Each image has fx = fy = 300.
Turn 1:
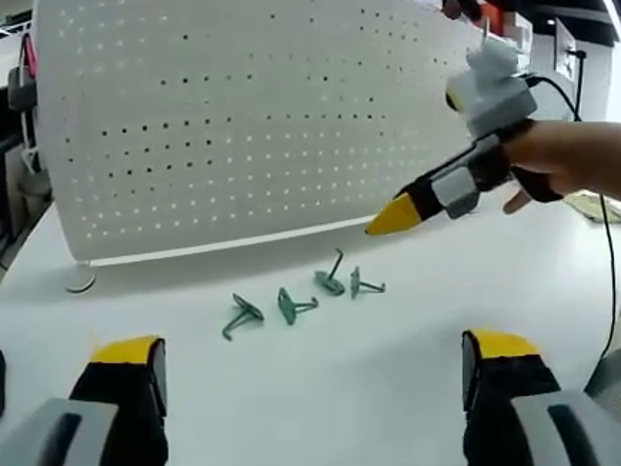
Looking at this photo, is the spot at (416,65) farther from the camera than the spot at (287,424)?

Yep.

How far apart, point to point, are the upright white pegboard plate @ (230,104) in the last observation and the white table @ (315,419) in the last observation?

34.0 cm.

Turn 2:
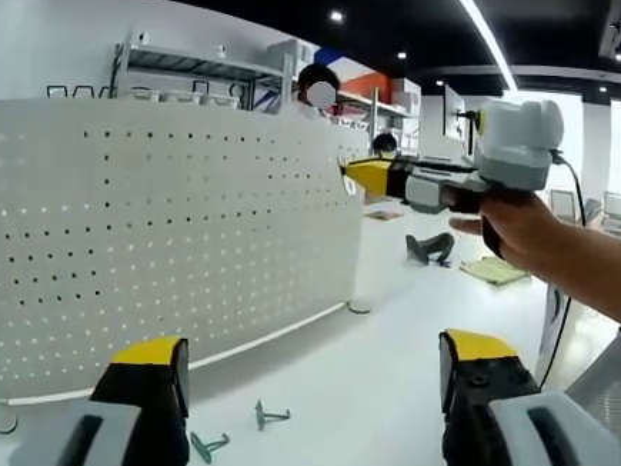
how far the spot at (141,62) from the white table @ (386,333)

253.7 cm.

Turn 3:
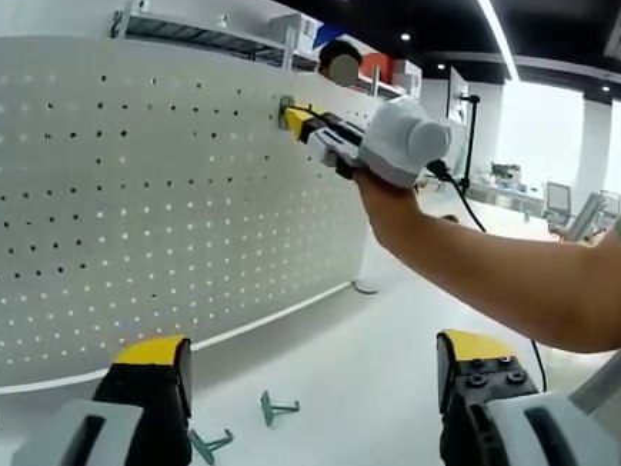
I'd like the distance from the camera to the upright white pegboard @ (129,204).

26.1 cm.

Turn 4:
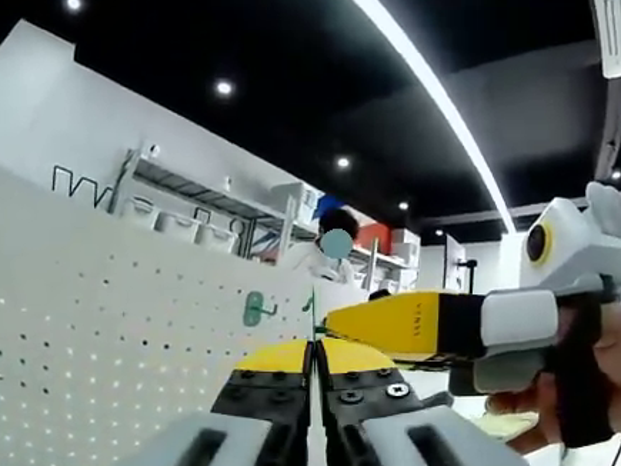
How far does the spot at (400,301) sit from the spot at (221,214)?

305.4 cm.

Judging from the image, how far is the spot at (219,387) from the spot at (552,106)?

342.5 cm.

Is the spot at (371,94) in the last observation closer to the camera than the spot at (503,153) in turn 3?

Yep.

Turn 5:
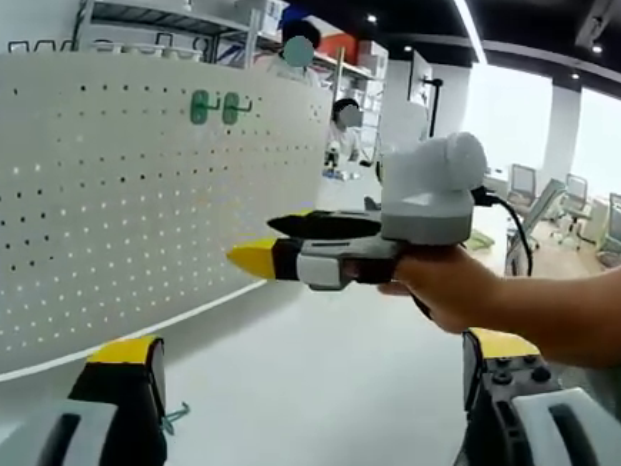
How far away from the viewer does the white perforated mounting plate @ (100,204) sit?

28.0 cm.

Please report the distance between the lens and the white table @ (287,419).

30.4 cm.

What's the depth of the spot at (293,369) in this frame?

38.3 cm.

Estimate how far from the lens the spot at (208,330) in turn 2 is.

41.6 cm.

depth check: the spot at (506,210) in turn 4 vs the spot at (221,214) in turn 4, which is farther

The spot at (506,210) in turn 4.

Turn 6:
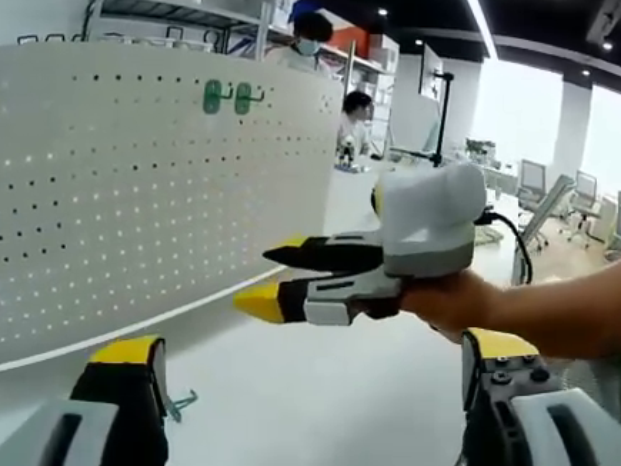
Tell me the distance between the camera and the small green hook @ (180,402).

28.4 cm.

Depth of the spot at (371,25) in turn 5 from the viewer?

409.6 cm.

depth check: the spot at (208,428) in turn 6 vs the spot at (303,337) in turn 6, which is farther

The spot at (303,337) in turn 6.

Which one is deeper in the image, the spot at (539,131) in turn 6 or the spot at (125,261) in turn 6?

The spot at (539,131) in turn 6.

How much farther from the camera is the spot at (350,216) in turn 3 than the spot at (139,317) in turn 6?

17.6 cm.

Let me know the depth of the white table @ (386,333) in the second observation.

54.3 cm.

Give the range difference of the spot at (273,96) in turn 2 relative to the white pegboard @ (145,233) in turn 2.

283.9 cm.

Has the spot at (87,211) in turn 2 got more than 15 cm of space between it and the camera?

Yep.

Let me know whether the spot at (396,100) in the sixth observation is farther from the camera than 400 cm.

Yep.

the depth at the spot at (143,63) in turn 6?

25.5 cm.

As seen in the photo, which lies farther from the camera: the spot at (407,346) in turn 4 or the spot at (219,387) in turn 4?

The spot at (219,387) in turn 4.

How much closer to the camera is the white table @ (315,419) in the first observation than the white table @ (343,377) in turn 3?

15.6 cm.

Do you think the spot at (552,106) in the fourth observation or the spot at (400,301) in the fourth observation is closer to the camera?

The spot at (400,301) in the fourth observation.

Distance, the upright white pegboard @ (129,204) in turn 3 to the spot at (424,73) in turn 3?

598.7 cm.

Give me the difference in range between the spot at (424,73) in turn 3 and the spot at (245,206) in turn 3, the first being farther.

451.8 cm.

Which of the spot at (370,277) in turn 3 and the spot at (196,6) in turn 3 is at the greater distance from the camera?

The spot at (196,6) in turn 3.

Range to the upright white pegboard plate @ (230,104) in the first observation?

32.8 cm.

